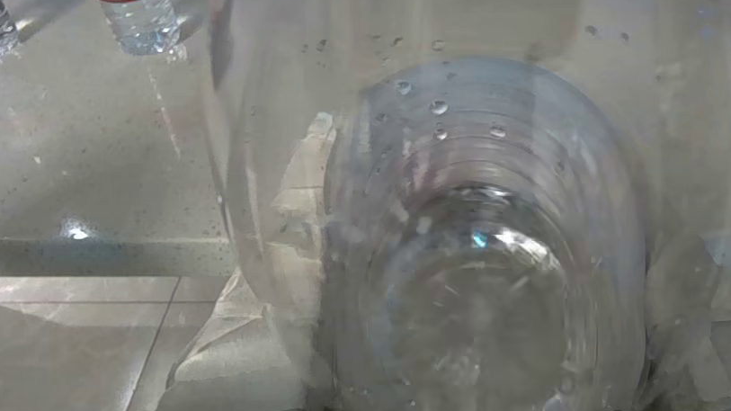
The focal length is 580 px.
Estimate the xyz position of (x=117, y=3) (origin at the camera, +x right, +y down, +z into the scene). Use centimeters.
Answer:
(-23.4, -19.3, 57.0)

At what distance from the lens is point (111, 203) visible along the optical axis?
443 mm

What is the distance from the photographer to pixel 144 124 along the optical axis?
51.7 cm

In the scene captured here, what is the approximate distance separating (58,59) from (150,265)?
31.7 cm

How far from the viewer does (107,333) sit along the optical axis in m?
1.41

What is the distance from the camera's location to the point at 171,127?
50.8 cm

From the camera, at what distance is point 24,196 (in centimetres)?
45.7

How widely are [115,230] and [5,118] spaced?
212 millimetres

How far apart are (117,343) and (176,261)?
1.09 metres

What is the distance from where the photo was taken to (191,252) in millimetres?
412

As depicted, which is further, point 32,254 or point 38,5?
point 38,5

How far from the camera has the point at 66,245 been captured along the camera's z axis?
421 millimetres

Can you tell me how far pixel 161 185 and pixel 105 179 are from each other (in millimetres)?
48

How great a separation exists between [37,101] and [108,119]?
0.09 m

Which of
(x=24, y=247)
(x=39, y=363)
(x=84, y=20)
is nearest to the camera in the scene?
(x=24, y=247)

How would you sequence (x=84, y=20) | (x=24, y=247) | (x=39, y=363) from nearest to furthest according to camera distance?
(x=24, y=247) < (x=84, y=20) < (x=39, y=363)

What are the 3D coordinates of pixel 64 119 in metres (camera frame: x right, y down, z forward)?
(-0.264, -0.076, 0.535)

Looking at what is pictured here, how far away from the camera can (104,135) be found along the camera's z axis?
51.0cm

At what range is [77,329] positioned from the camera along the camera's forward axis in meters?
1.42

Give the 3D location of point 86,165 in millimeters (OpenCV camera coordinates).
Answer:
(-219, -32, 479)

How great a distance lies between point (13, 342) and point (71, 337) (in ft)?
0.43

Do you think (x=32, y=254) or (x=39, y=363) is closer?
(x=32, y=254)
